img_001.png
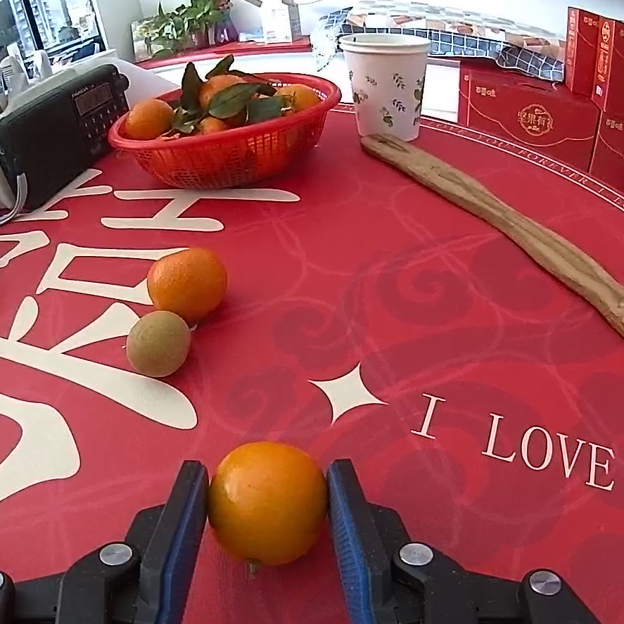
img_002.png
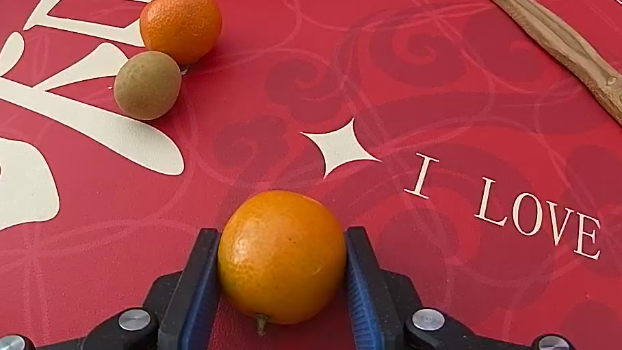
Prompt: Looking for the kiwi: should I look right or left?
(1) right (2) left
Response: (2) left

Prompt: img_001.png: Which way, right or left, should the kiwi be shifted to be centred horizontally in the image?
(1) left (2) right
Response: (2) right

